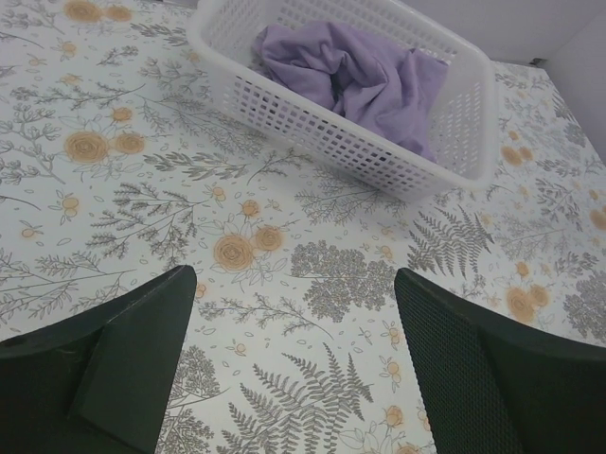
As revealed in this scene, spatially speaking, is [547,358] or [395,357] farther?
[395,357]

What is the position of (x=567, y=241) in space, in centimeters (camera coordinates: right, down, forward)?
(41.1, 1.7, 55.4)

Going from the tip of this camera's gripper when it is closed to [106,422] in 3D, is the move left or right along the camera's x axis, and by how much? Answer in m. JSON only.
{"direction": "left", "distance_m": 0.042}

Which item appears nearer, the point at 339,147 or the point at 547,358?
the point at 547,358

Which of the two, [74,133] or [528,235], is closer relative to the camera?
[74,133]

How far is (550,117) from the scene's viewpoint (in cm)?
70.2

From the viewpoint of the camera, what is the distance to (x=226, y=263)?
0.364 m

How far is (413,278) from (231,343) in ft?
0.795

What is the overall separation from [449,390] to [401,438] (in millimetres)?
297

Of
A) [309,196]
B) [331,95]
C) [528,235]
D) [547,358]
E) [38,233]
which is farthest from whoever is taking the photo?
[528,235]

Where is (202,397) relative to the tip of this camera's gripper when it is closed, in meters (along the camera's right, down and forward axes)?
(-0.076, 0.121, 0.157)

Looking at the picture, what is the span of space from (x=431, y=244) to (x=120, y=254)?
35.2cm

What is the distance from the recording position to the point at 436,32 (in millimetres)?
498

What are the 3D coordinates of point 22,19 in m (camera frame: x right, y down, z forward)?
(-0.306, -0.237, 0.412)

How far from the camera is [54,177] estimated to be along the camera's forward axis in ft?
1.134

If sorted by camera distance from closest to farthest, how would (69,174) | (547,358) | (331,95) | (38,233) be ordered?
(547,358), (38,233), (69,174), (331,95)

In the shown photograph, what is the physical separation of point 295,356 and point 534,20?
78.2 cm

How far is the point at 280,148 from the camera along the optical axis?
0.451m

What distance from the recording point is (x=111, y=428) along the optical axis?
0.085 m

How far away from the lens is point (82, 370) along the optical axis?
74mm

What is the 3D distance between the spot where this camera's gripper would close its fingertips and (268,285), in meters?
0.224

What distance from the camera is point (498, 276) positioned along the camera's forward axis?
47.6cm

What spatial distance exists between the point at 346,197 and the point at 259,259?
0.460 feet

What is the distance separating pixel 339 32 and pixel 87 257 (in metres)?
0.358

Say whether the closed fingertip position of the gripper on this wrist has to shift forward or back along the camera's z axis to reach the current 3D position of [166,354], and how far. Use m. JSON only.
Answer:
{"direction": "back", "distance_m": 0.029}

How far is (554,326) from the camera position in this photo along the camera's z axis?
46.9 centimetres

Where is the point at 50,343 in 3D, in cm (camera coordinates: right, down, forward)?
(-4.8, 2.2, 7.2)
